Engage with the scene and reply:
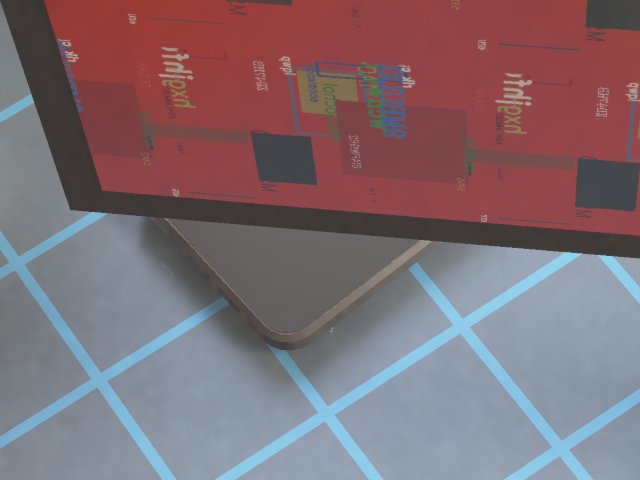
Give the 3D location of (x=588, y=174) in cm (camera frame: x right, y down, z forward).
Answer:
(5.4, -1.3, 45.8)

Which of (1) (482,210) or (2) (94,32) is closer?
(2) (94,32)

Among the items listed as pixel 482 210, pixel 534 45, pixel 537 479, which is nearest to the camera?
pixel 534 45

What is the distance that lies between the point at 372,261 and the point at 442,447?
5.6cm

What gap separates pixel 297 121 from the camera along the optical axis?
1.493ft

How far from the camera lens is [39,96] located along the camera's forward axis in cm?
46.1

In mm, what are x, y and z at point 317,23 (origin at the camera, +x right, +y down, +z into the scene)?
(0, -40, 423)

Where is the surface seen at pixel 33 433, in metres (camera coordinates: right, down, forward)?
(-0.078, 0.052, 0.620)

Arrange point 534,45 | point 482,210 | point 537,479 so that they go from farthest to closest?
point 537,479 → point 482,210 → point 534,45

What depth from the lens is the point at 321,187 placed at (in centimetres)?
47.7

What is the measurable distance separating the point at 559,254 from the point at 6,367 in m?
0.16

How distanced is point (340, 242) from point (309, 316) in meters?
0.02

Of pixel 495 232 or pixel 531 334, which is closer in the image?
pixel 495 232

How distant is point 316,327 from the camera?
2.040 feet

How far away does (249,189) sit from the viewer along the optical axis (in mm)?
482

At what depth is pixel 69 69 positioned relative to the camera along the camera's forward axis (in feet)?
1.47

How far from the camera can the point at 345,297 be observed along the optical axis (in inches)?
24.58

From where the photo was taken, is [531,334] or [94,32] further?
[531,334]

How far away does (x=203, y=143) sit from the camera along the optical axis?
0.47m

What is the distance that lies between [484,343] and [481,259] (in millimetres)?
26

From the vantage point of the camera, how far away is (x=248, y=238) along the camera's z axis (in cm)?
63.5

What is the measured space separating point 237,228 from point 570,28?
0.24 meters

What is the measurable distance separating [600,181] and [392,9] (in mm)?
69
